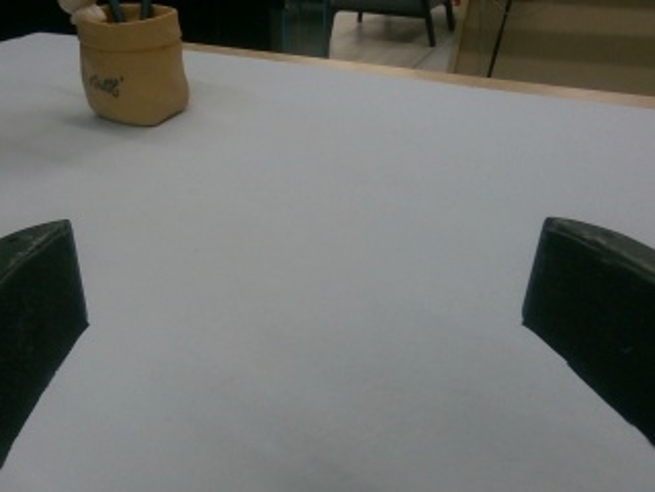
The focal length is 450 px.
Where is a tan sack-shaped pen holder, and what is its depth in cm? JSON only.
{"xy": [136, 83], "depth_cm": 33.2}
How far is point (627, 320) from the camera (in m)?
0.07
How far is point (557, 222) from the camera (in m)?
0.08
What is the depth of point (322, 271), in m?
0.21
